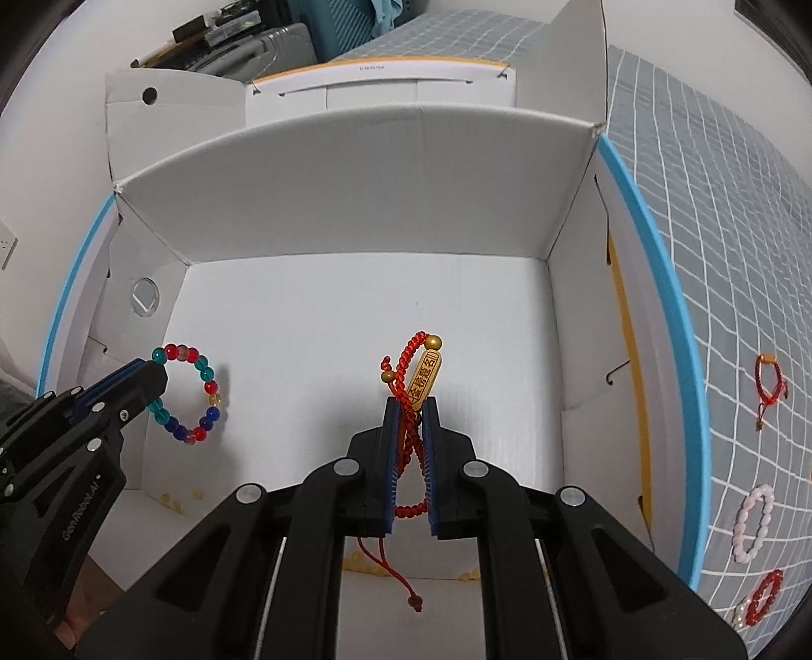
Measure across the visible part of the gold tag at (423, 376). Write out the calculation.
Actual span ≈ 2.6 cm
Opposite edges: (412, 405), (434, 350)
Span in pixels = √((434 - 412)² + (405 - 350)²) = 59 px
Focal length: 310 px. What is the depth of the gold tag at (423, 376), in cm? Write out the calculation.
Depth = focal length × actual span / span in pixels = 310 × 2.6 / 59 = 13.7 cm
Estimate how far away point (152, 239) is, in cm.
19.1
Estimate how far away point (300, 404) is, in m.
0.189
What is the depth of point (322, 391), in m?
0.191
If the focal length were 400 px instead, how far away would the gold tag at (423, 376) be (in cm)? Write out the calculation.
Depth = focal length × actual span / span in pixels = 400 × 2.6 / 59 = 17.6 cm
